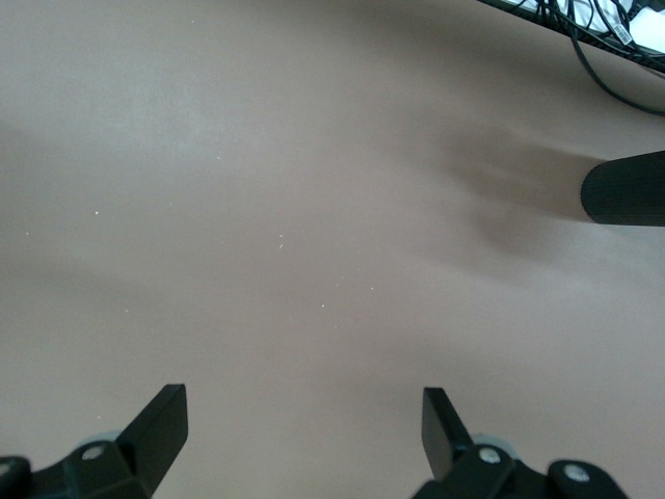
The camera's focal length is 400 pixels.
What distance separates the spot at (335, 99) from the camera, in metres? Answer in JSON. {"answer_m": 0.573}
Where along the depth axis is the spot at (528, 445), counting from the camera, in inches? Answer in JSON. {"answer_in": 25.2}
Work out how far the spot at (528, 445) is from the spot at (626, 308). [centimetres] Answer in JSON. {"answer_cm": 26.7}
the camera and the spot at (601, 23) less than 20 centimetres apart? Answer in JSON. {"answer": false}
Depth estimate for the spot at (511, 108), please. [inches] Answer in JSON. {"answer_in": 23.1}
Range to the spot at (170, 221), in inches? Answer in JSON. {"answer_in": 22.8}
